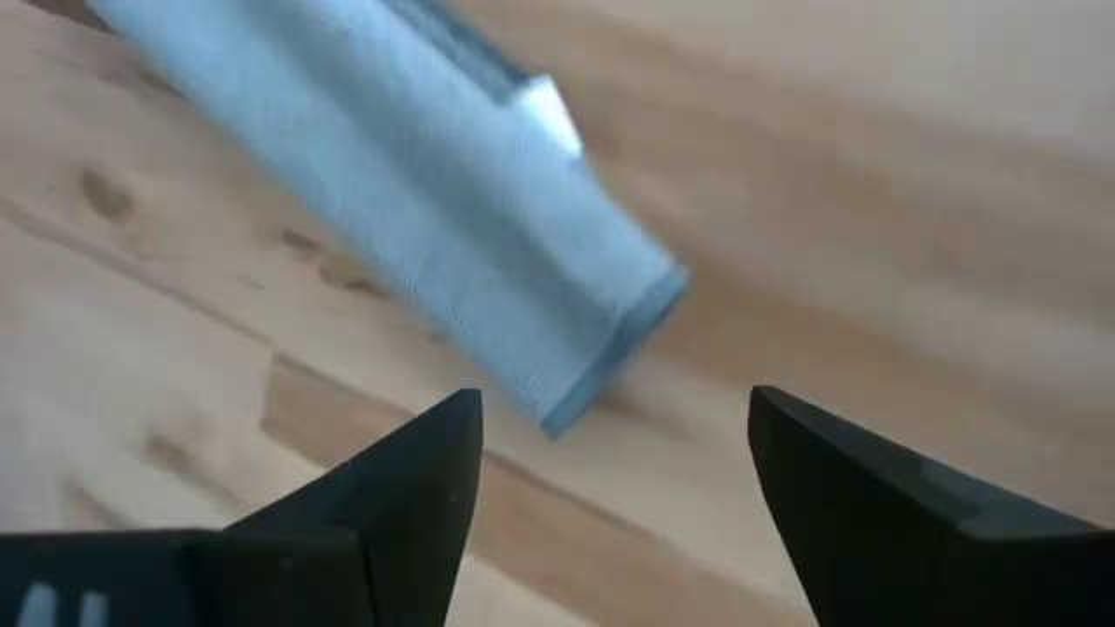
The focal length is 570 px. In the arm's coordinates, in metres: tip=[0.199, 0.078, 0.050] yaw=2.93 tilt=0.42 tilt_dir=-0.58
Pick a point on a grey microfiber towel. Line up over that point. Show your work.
Grey microfiber towel: pixel (563, 316)
Where the gripper would land: (683, 339)
Gap right in the picture ≈ -0.025 m
Gap up in the picture ≈ 0.011 m
Picture right, in the arm's axes = (cos(yaw), sin(yaw)) = (cos(2.93), sin(2.93)) = (-0.978, 0.210)
Picture up, in the arm's axes = (-sin(yaw), cos(yaw)) = (-0.210, -0.978)
Move = gap right * picture right + gap up * picture up = -0.025 * (-0.978, 0.210) + 0.011 * (-0.210, -0.978) = (0.022, -0.016) m
Target = tip + move = (0.199, 0.078) + (0.022, -0.016) = (0.221, 0.062) m
Distance to move = sqrt(0.022^2 + (-0.016)^2) = 0.027 m
Lined up before moving (within 0.02 m)? 0.027 >= 0.02, so no
